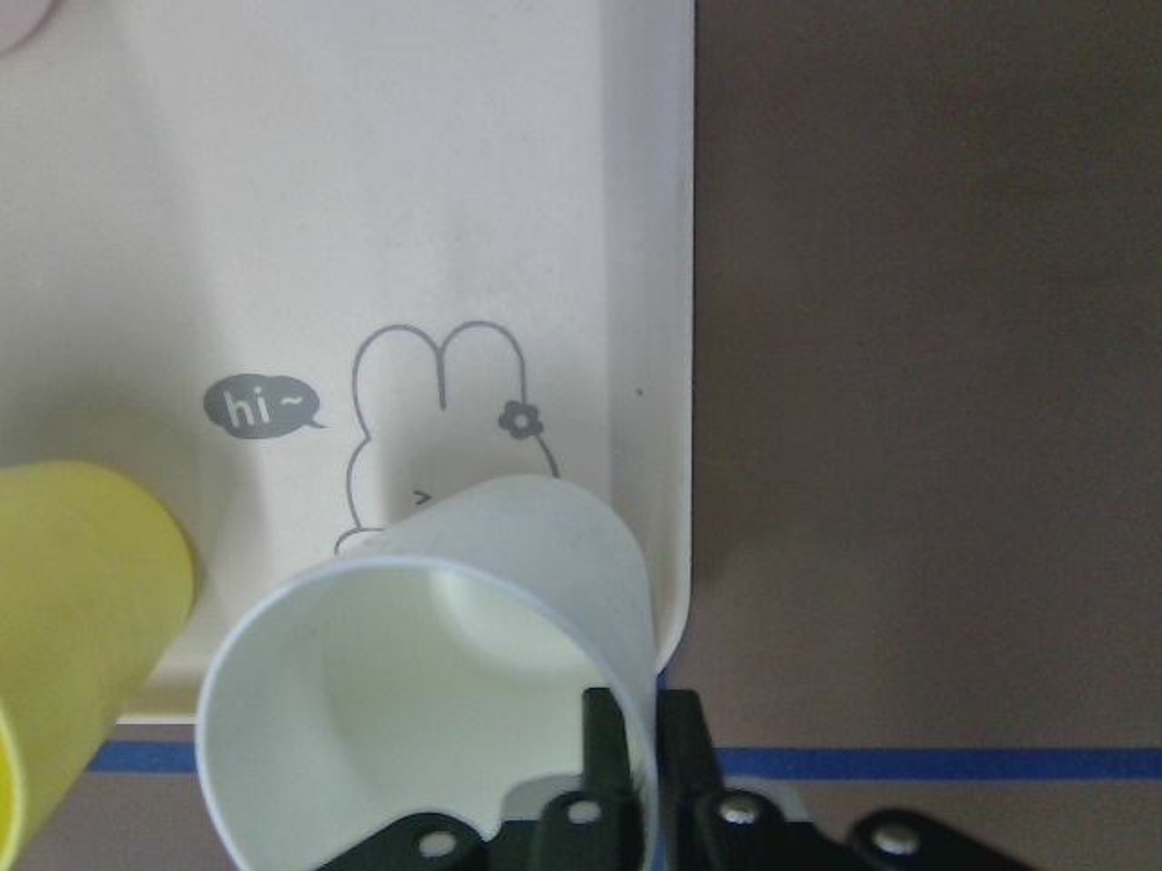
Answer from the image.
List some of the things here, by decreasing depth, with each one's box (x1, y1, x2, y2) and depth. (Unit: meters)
white tray: [0, 0, 692, 720], 0.197 m
yellow cup: [0, 463, 192, 871], 0.170 m

